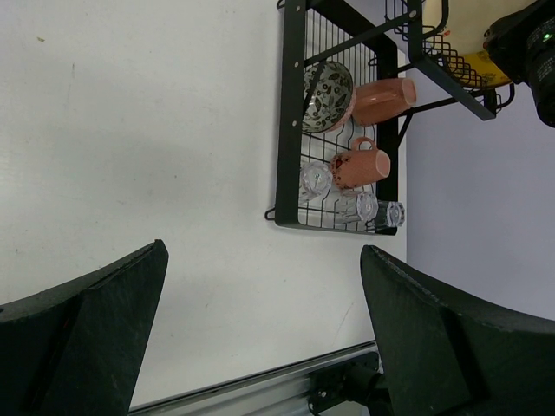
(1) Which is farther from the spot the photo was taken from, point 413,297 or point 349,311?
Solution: That would be point 349,311.
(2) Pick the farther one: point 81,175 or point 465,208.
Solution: Point 465,208 is farther.
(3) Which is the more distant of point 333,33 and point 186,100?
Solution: It's point 333,33.
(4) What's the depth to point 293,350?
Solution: The depth is 56.8 cm.
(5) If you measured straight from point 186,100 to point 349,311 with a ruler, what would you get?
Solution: ~48.7 cm
